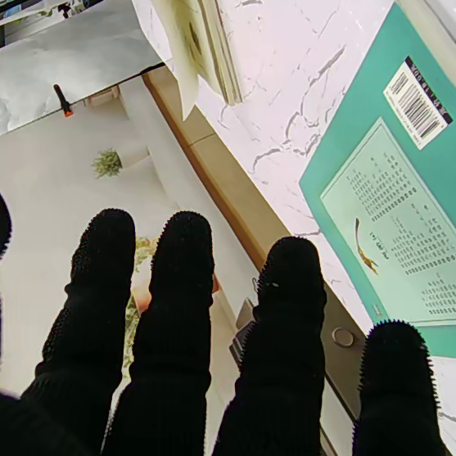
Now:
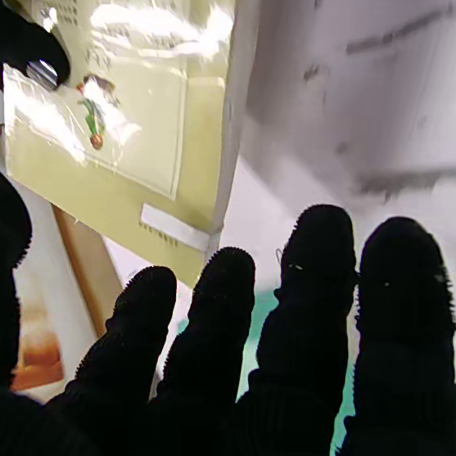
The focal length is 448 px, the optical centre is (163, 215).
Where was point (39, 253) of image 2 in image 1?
[173, 187]
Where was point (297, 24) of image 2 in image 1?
out of view
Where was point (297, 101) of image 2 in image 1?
out of view
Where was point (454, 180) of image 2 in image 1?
out of view
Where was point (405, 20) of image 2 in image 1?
out of view
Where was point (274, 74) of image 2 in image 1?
out of view
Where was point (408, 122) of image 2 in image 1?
out of view
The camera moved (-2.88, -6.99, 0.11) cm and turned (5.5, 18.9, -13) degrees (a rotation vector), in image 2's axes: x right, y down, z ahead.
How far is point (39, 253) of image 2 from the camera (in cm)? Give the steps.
Match in image 1: (173, 187)
Lens distortion: small
With the camera's turn undone = (173, 187) rotated by (-5.5, -18.9, 13) degrees = (23, 215)
Disparity in y = 215 - 253 = -38 px
Pixels from centre = 215 - 215 = 0 px
Depth = (focal length · move down - pixels from centre · move ahead) / disparity = (448 · (-6.99) - 0 · 0.11) / (-38) = (-3131.52 - 0) / (-38) = -3131.52 / (-38) = 82.4 cm
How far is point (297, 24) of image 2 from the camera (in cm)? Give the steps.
Match in image 1: out of view, so can't triangulate
Depth by eye ≈ 18.9 cm
